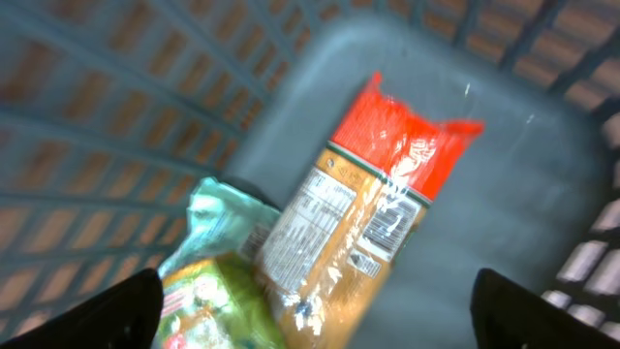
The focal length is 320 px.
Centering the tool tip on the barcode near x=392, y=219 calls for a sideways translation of 0.054 meters to the right.
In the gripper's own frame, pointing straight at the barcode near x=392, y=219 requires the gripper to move down.
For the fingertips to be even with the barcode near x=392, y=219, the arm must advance 0.104 meters.
